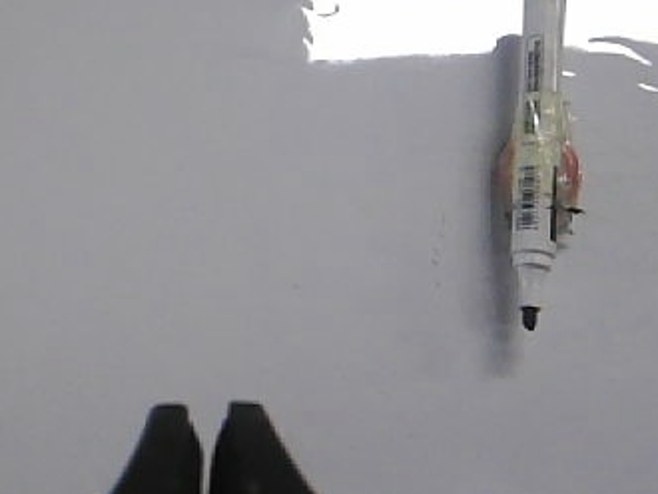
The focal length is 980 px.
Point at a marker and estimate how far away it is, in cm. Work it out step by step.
Pixel: (545, 160)
Endpoints: (511, 151), (572, 150)
Size in the image = √((572 − 511)² + (151 − 150)²) = 61 px
True size ≈ 2.3 cm
Depth = focal length × true size / size in the image = 980 × 2.3 / 61 = 37.0 cm
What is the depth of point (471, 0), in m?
0.395
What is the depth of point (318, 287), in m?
0.352
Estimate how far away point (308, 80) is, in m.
0.383
